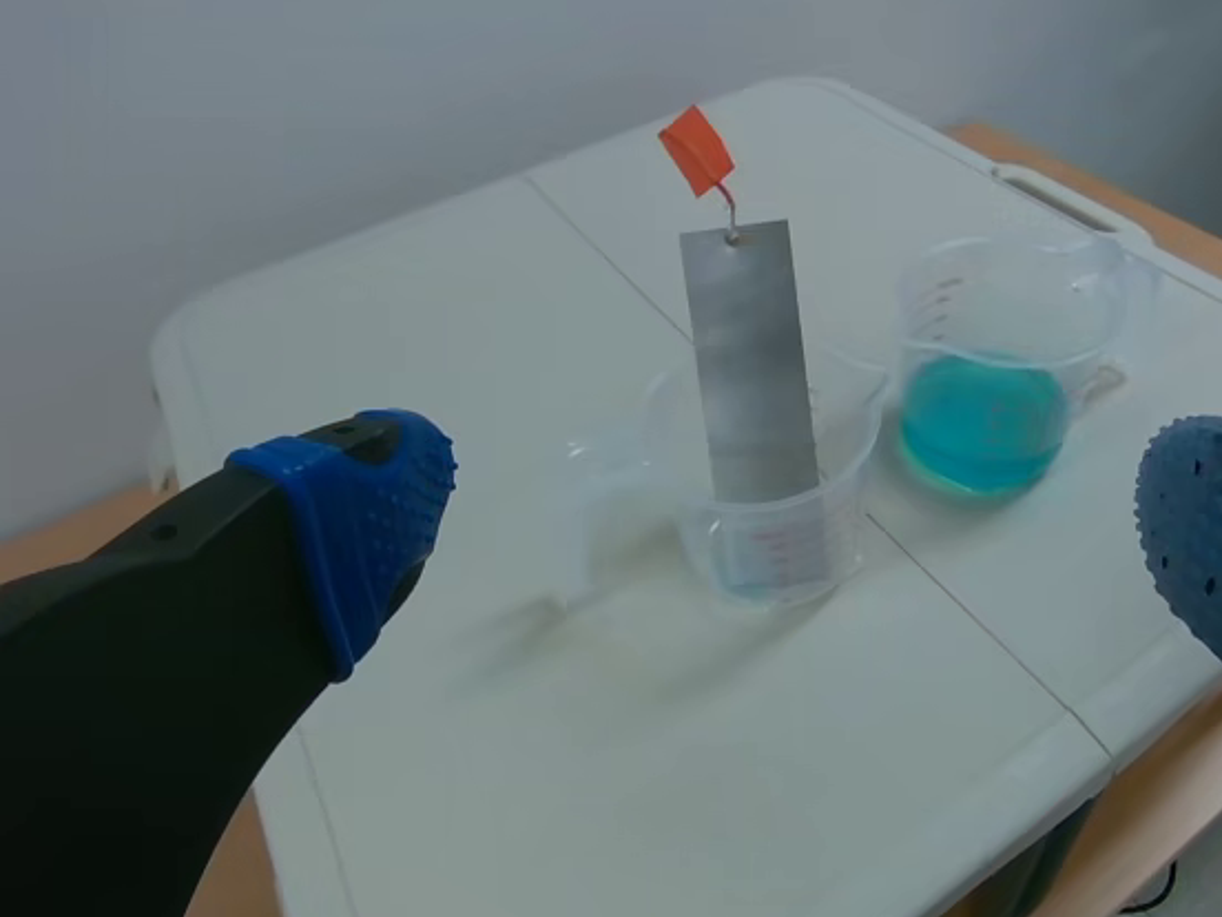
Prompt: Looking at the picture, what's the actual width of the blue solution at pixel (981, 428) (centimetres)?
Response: Somewhere near 7.1 centimetres.

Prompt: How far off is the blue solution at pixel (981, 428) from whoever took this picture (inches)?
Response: Approximately 15.0 inches.

